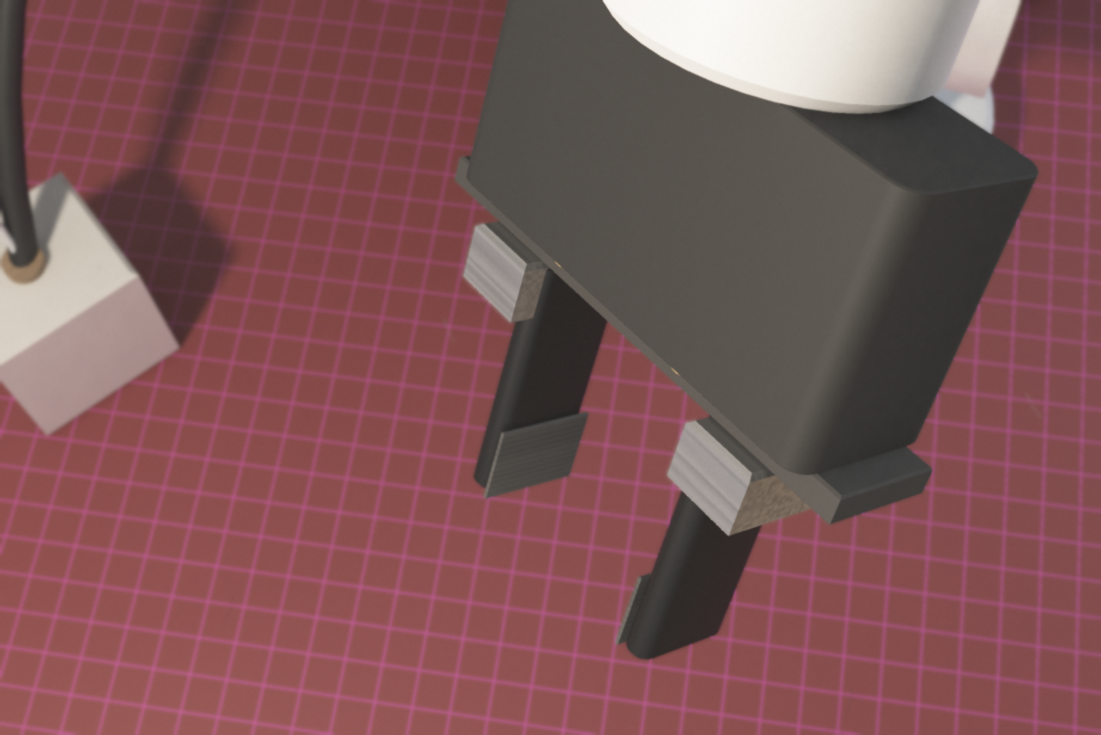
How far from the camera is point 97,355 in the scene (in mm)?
670

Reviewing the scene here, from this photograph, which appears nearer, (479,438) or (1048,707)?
(1048,707)

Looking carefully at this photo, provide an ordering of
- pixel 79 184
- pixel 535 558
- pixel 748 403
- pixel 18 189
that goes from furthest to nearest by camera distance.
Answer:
pixel 79 184 > pixel 535 558 > pixel 18 189 > pixel 748 403

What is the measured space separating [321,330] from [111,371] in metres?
0.09

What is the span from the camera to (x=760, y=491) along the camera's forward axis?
0.872 feet

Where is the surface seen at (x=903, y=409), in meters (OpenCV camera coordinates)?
(0.057, 0.007, 0.260)

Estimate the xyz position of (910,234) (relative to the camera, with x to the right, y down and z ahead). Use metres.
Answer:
(0.051, -0.019, 0.231)

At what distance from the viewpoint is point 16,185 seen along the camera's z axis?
0.62 meters

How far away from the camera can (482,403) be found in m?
0.69

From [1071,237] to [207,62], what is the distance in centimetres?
40.7

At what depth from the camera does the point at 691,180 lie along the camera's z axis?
0.850 ft

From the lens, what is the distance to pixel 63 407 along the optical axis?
2.244 ft

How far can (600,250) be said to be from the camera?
28.0cm

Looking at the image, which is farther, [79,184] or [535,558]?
[79,184]

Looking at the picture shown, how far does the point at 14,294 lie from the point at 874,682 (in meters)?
0.37

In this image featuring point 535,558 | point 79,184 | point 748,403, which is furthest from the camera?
point 79,184

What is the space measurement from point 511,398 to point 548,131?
0.193 ft

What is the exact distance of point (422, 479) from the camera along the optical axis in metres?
0.68

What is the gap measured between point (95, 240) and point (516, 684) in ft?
0.80

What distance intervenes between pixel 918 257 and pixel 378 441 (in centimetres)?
47.4

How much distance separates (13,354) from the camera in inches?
24.89

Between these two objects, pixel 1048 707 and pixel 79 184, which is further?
pixel 79 184

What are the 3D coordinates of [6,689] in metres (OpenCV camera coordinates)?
(-0.218, 0.129, 0.650)
